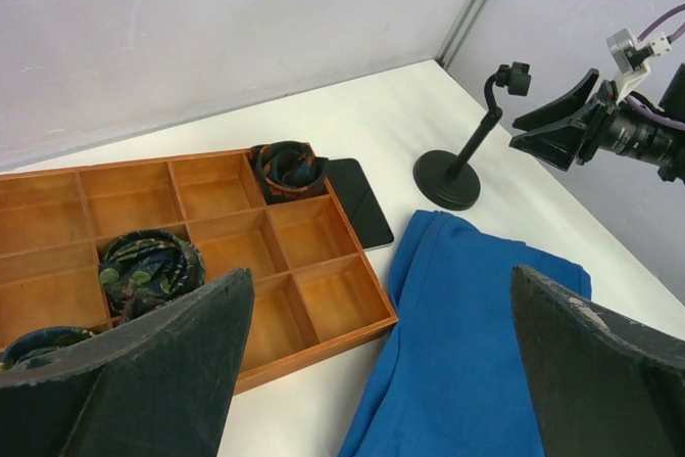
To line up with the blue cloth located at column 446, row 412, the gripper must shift right.
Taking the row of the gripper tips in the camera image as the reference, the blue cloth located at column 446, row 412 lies below it.
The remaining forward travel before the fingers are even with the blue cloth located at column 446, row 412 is 5 cm.
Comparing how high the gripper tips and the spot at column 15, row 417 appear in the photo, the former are higher.
